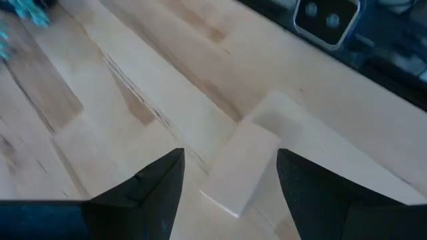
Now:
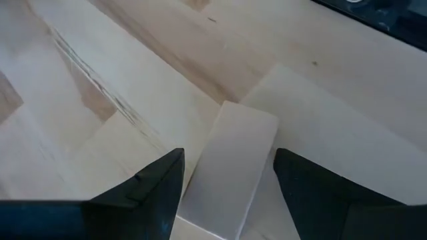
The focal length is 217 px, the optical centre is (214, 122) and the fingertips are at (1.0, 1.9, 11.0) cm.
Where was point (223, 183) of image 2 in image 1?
[233, 174]
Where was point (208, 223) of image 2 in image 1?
[222, 200]
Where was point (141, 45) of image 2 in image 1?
[173, 69]
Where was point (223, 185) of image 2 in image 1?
[233, 175]
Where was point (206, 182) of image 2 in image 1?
[220, 174]
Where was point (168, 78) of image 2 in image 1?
[193, 96]
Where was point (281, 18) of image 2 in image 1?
[278, 53]
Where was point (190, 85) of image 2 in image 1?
[210, 103]
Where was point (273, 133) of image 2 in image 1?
[275, 148]
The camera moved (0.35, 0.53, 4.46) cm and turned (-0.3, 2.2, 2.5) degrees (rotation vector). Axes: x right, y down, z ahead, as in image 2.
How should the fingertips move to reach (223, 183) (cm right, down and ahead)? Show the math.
In image 1: (233, 174)
Lens distortion: small, but the parallax is too slight for a reliable depth
Depth by eye ≈ 9.9 cm
Right of the camera = (x - centre x) * depth / focal length = (223 - 214) * 9.9 / 217 = 0.4 cm
Down from the camera = (y - centre y) * depth / focal length = (183 - 122) * 9.9 / 217 = 2.8 cm
Offset = (right, down, depth) - fingertips = (0.4, 2.8, 9.9) - (1.0, 1.9, 11.0) = (-0.6, 0.9, -1.1) cm
Would the fingertips close on that exact spot? yes
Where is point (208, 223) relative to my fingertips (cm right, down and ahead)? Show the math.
In image 1: (222, 200)
Lens distortion: small
With the camera's turn undone = (222, 200) rotated by (0.3, -2.2, -2.5) degrees = (217, 198)
Shift in y = 198 - 223 = -25 px
Pixels from centre = 198 - 122 = 76 px
Depth = (focal length * move down - pixels from centre * move ahead) / shift = (217 * 0.53 - 76 * 4.46) / (-25) = (115.01 - 338.96) / (-25) = -223.95 / (-25) = 9.0 cm
Right of the camera = (x - centre x) * depth / focal length = (208 - 214) * 9.0 / 217 = -0.2 cm
Down from the camera = (y - centre y) * depth / focal length = (223 - 122) * 9.0 / 217 = 4.2 cm
Offset = (right, down, depth) - fingertips = (-0.2, 4.2, 9.0) - (1.0, 1.9, 11.0) = (-1.2, 2.3, -2.0) cm
Would the fingertips close on that exact spot? maybe
